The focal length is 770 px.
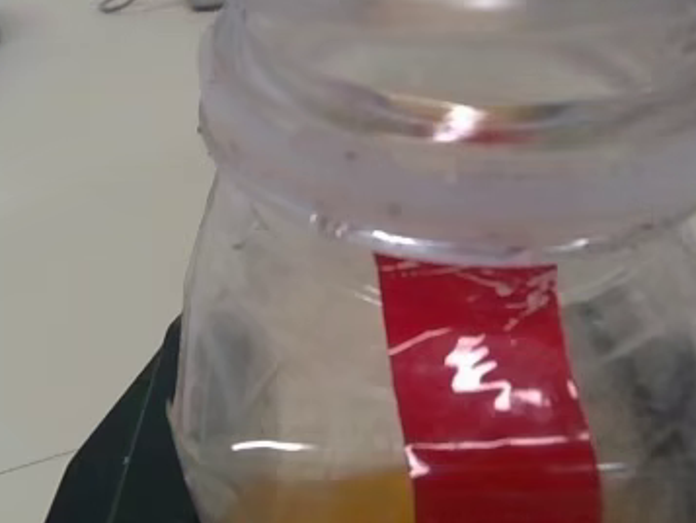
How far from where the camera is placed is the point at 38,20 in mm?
433

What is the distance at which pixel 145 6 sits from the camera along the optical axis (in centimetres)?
44.2

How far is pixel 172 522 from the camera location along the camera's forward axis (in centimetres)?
6.1

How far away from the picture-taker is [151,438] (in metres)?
0.069

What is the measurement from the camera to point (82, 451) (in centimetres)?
7.0
